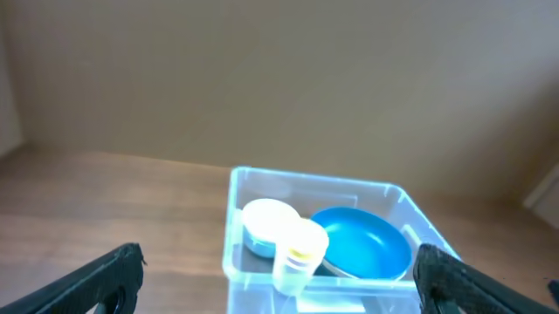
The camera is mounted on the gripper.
Right now, the container seen at 234,218 is 0.373 meters from the gripper tips.
